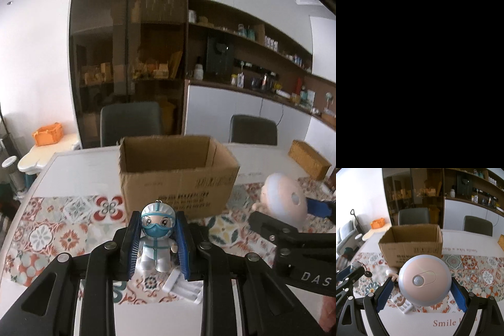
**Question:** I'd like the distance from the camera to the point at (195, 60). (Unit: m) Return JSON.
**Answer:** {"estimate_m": 1.201}

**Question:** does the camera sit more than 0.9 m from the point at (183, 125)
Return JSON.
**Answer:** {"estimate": true}

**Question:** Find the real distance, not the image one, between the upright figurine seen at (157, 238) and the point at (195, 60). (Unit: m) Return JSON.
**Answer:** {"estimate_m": 1.539}

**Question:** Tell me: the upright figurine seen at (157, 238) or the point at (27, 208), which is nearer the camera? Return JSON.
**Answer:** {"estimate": "upright figurine seen at (157, 238)"}

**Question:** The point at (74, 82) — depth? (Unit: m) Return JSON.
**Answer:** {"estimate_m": 0.910}

